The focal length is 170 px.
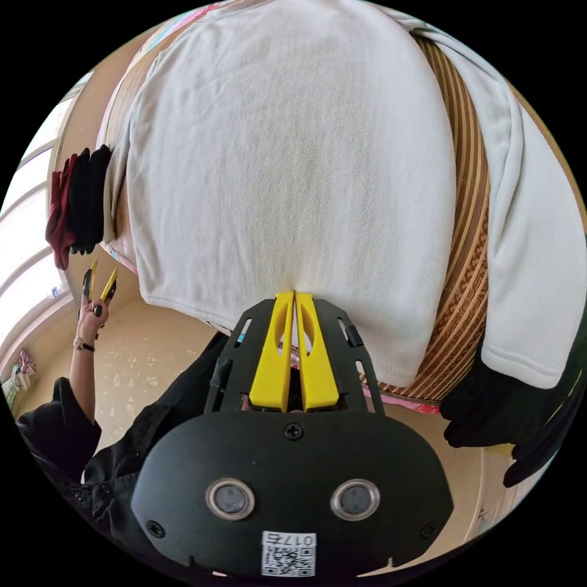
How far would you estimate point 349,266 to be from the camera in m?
0.12

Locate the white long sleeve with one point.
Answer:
(287, 172)

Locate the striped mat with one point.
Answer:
[467,245]

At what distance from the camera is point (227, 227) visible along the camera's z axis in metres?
0.14
